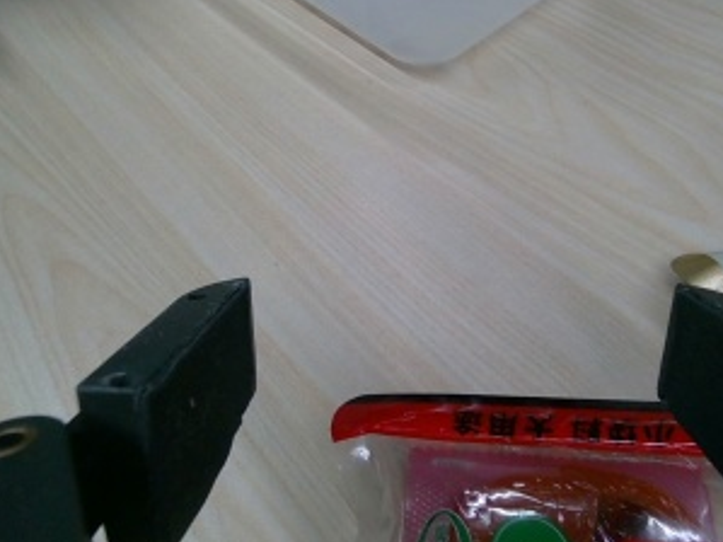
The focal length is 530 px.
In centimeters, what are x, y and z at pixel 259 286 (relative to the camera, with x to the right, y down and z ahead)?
(-3.3, 0.5, 17.7)

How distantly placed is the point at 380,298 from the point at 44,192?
0.458 feet

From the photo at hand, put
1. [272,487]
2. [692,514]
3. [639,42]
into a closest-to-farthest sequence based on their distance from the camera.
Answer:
[692,514] < [272,487] < [639,42]

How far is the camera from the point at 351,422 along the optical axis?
0.126 meters

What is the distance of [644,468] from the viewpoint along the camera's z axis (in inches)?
4.35

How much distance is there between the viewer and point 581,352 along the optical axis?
5.94 inches

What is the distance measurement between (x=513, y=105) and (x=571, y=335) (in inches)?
3.94

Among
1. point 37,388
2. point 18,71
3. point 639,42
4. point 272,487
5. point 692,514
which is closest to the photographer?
point 692,514

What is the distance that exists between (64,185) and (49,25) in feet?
0.361

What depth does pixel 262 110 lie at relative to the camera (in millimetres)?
220

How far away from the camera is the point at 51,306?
183 millimetres

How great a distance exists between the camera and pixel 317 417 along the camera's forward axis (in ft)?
0.499

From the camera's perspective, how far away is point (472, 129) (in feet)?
0.661

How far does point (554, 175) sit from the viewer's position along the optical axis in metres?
0.186

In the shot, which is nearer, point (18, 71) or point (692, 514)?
point (692, 514)

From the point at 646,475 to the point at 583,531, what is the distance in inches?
0.74

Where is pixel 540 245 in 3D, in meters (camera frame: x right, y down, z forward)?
(0.060, -0.009, 0.171)

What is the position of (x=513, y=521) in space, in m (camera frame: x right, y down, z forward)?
(0.033, 0.054, 0.111)

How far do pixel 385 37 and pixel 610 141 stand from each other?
107mm

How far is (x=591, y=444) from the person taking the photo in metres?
0.111

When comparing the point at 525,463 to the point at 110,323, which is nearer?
the point at 525,463

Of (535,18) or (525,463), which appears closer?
(525,463)

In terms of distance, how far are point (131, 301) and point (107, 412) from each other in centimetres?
12.7
